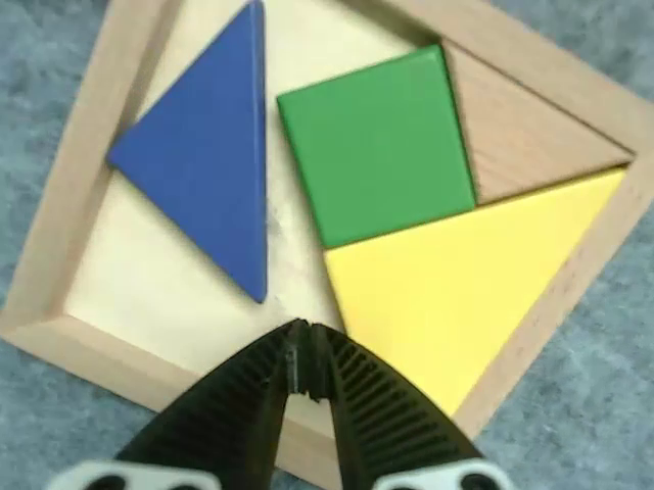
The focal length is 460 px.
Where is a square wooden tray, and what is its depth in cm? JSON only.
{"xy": [62, 224], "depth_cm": 10.8}
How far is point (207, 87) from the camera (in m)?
0.099
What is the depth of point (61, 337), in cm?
11.6
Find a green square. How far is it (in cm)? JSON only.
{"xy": [378, 144], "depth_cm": 9.9}
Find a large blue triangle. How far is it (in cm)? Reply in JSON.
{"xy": [203, 168], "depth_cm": 10.3}
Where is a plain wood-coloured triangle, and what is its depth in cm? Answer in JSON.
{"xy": [521, 134], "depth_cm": 9.9}
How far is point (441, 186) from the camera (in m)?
0.101
